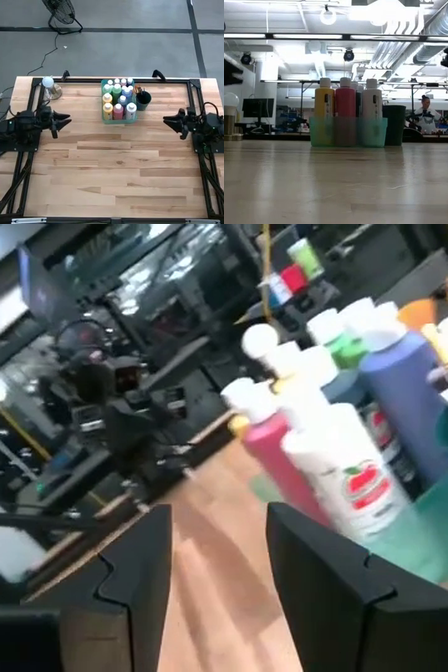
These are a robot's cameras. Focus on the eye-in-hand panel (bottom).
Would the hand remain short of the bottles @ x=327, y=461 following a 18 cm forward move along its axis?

nope

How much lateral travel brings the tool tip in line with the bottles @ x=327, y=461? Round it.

right: 7 cm

